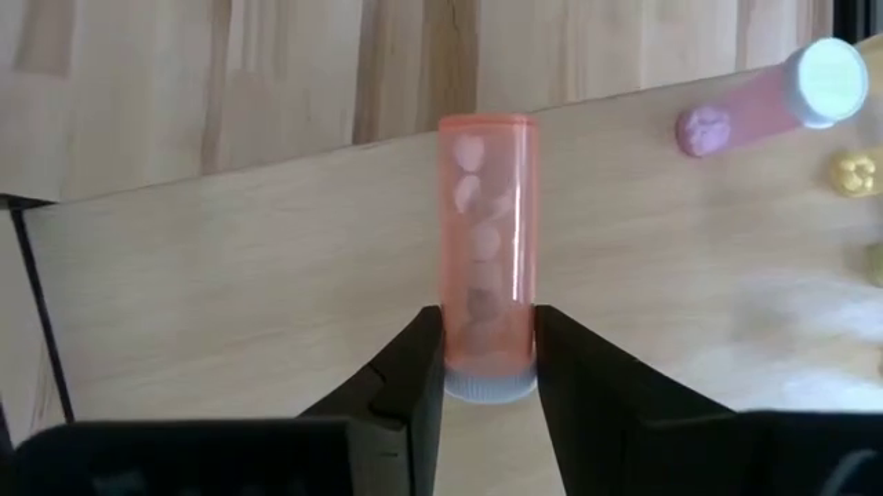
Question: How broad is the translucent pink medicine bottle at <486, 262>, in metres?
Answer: It's about 0.020 metres across.

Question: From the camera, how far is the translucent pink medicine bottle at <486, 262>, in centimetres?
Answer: The depth is 9.3 centimetres.

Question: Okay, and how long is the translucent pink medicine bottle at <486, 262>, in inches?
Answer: I'd guess 2.4 inches.

